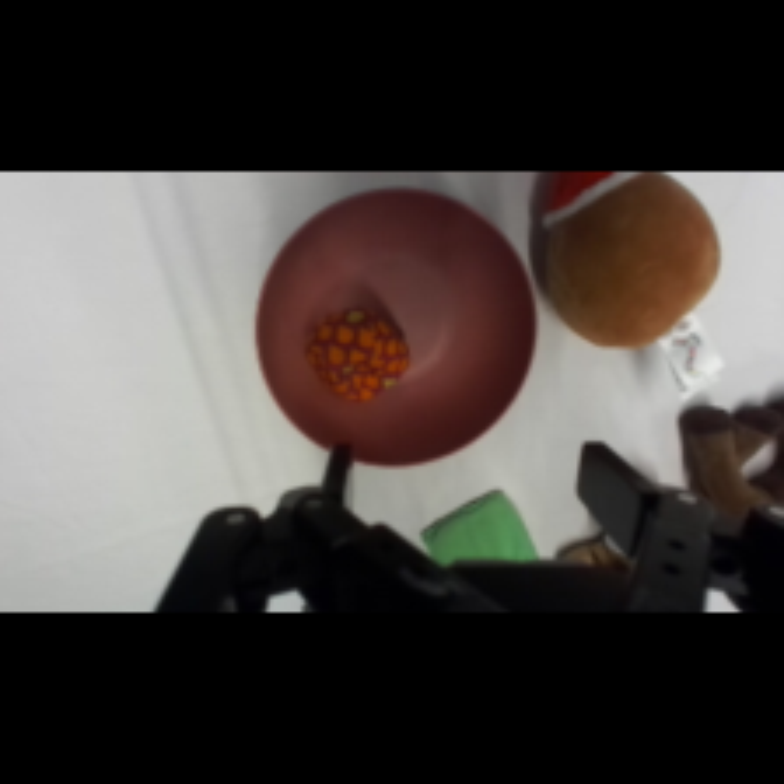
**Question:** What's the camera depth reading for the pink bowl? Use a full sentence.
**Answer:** From the lens, the pink bowl is about 0.306 metres away.

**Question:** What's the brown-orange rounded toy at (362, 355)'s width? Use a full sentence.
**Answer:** A gripper closing on the brown-orange rounded toy at (362, 355) needs an opening of about 0.065 metres.

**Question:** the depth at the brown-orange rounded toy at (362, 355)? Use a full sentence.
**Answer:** The camera sees the brown-orange rounded toy at (362, 355) at a depth of 0.298 metres.

